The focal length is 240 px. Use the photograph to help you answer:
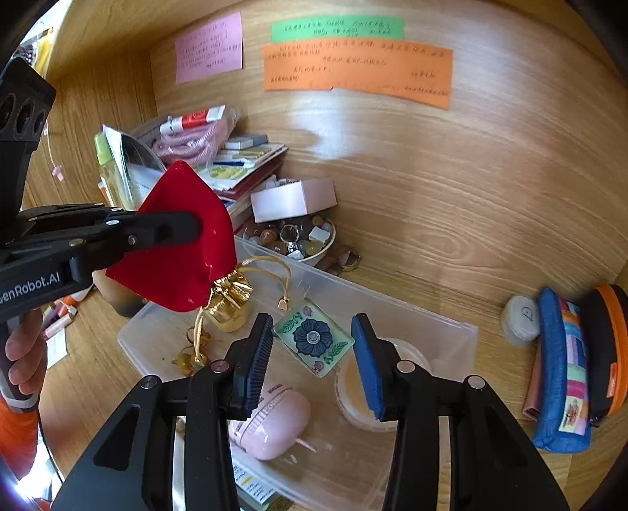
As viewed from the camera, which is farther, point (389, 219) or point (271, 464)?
point (389, 219)

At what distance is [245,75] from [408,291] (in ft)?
1.13

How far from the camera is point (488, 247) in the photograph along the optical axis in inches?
8.92

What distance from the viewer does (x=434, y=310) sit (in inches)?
10.24

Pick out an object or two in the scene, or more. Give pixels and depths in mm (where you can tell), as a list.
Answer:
- clear bin (452, 331)
- back panel (354, 130): 230 mm
- red pouch (177, 244): 116 mm
- flower tile (314, 338): 113 mm

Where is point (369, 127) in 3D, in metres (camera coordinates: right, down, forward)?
(0.062, -0.138, 0.219)

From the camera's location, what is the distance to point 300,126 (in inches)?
9.98

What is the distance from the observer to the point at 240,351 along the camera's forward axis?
0.09 m

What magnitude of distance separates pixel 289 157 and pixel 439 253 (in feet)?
0.73

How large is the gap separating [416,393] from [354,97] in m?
0.25

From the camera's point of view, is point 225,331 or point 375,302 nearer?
point 375,302

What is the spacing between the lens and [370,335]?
0.320 feet

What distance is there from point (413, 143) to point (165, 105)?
0.41m

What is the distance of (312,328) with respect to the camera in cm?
11.5

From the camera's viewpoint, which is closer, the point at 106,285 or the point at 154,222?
the point at 154,222

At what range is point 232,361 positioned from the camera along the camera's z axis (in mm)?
82

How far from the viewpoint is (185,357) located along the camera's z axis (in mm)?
205

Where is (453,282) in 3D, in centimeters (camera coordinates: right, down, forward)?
(18.6, 2.8, 27.7)
